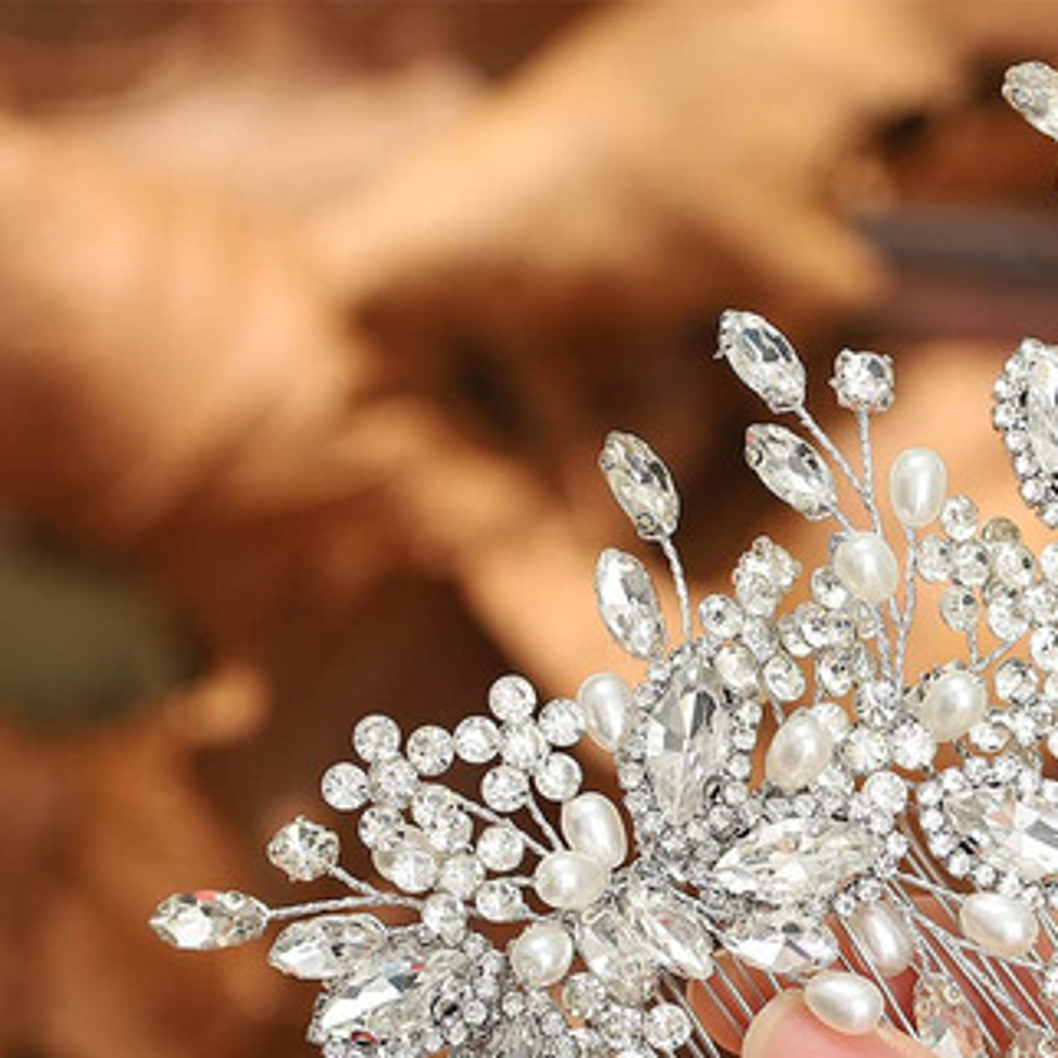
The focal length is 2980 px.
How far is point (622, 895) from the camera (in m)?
0.250
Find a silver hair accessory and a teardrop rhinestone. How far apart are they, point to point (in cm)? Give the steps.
Silver hair accessory: pixel (757, 793), depth ≈ 25.2 cm
Teardrop rhinestone: pixel (326, 947), depth ≈ 24.6 cm
Offset across the image ≈ 3.8 cm
Depth offset = 25.2 - 24.6 = 0.6 cm
Total distance = sqrt(offset across the image^2 + depth offset^2) = sqrt(3.8^2 + 0.6^2) = 3.8 cm
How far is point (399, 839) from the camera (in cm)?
24.7
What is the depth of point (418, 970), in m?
0.248
